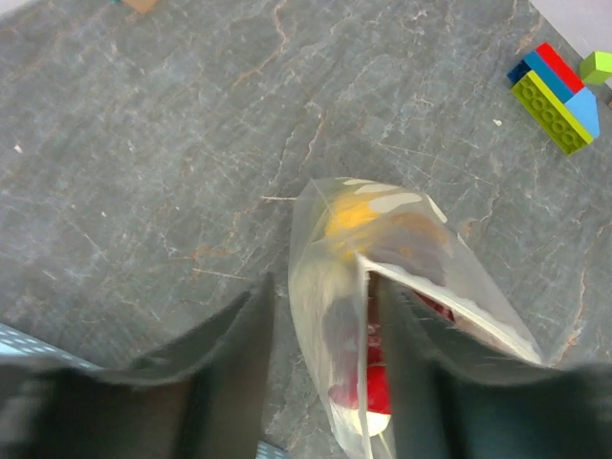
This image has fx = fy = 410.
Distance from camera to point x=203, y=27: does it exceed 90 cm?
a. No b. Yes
a
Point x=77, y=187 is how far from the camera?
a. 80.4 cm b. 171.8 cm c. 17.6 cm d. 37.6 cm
d
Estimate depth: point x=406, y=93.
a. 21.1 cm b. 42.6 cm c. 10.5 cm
b
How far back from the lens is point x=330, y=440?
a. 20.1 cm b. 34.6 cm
b
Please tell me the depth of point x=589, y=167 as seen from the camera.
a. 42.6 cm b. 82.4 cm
a
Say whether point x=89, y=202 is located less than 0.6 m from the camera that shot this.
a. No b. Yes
b
